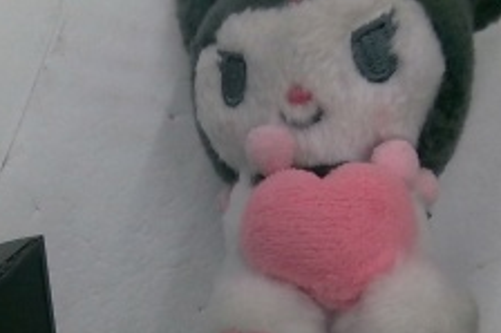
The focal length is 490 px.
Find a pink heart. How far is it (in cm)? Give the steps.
Location: (327, 226)
Edges: (259, 185), (394, 260)
Size in the image = sqrt((394 - 259)^2 + (260 - 185)^2) = 154 px
Physical size: about 2.6 cm
Distance = focal length * physical size / size in the image = 490 * 2.6 / 154 = 8.3 cm
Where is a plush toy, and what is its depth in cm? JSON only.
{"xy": [327, 43], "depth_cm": 8.7}
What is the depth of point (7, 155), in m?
0.143
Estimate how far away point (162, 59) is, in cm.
14.6
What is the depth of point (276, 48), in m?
0.090
